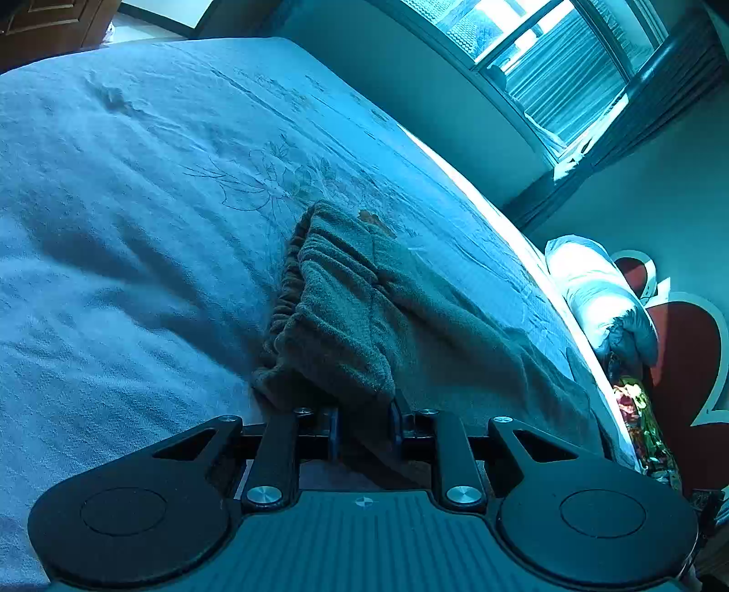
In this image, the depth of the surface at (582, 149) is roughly 1.5 m.
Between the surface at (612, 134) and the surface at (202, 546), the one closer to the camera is the surface at (202, 546).
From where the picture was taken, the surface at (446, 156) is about 1.6 m away.
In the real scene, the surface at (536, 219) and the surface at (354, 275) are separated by 2.0 m, point to point.
